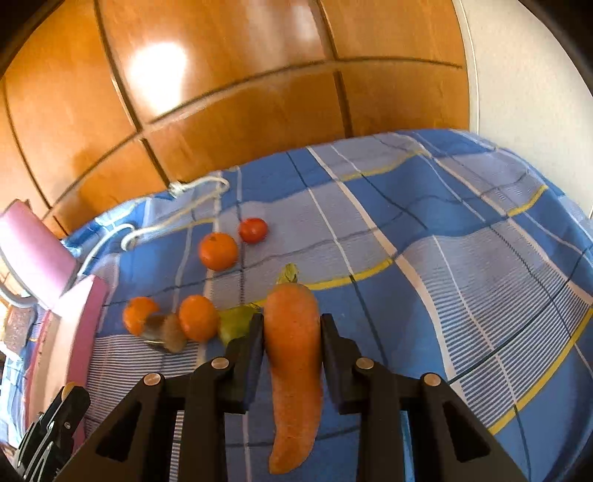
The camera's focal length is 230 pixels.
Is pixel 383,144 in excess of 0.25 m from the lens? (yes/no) yes
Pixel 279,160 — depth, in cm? 36.5
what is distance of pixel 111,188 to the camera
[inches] 14.8
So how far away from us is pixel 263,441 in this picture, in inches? 4.0
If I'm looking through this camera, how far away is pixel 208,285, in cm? 21.5
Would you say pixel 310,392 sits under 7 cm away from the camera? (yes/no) no
